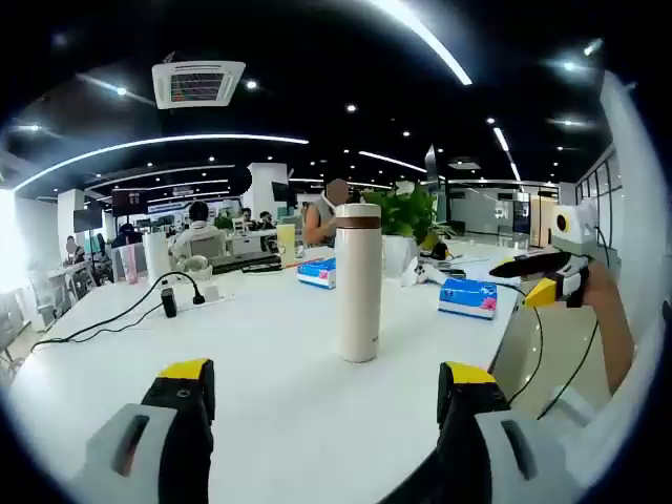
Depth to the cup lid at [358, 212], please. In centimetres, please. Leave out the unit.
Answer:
26.9
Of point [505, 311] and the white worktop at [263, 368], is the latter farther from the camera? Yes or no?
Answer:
no
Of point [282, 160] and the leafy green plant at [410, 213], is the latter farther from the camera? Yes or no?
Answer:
no
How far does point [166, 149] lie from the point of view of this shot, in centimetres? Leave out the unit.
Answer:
344.7
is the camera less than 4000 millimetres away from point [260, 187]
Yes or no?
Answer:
no
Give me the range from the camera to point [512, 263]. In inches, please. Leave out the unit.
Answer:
10.6
